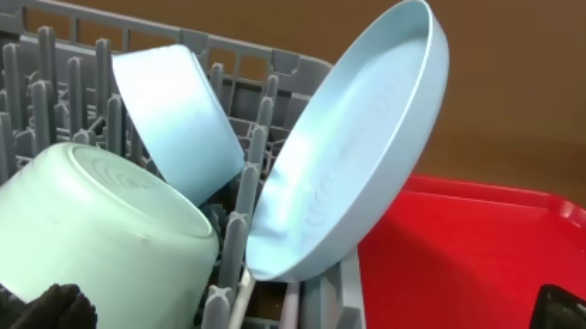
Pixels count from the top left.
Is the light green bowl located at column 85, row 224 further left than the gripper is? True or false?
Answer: True.
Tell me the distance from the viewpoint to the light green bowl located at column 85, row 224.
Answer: 18.3 cm.
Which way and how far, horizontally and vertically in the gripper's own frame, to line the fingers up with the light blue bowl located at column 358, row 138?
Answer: Right: 2.9 cm, down: 5.4 cm.
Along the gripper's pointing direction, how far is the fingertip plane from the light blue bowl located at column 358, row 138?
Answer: 19.9 cm.
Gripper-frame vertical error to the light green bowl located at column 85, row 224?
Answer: Down: 3.6 cm.
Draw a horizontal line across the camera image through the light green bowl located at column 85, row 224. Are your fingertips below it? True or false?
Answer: True.
